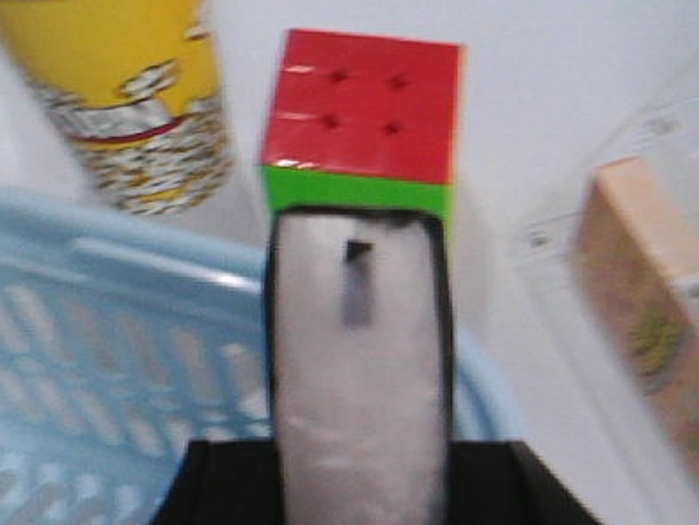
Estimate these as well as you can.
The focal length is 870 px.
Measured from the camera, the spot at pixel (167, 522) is 95mm away.
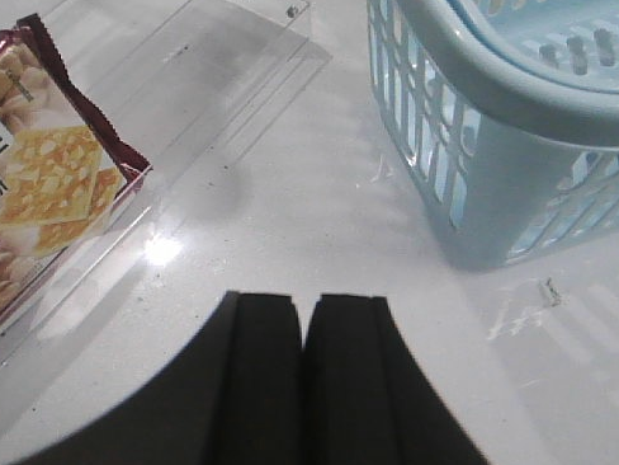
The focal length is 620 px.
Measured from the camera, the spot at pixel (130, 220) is 393mm away.
